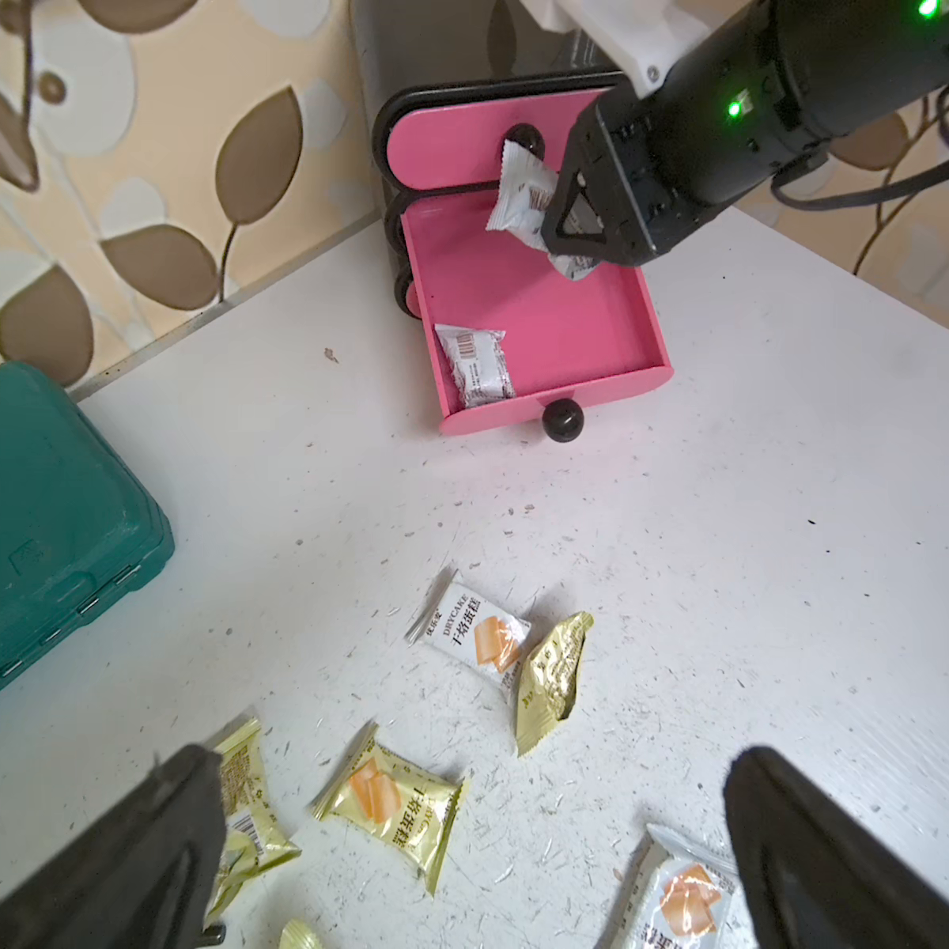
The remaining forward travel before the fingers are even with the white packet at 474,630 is 0.197 m.
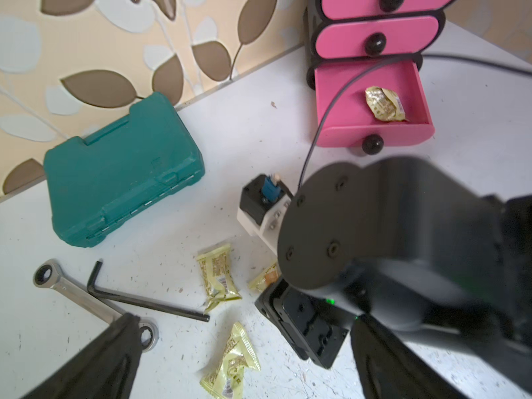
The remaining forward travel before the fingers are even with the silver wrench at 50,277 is 0.193 m.
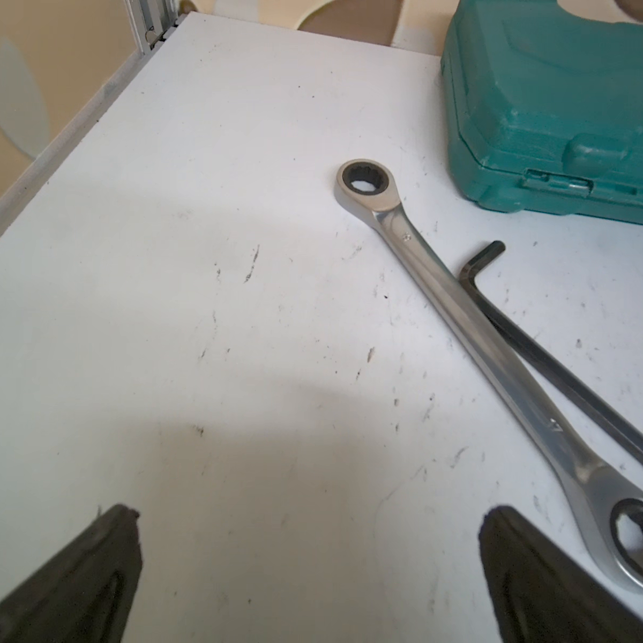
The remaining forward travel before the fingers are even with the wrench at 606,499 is 0.031 m.
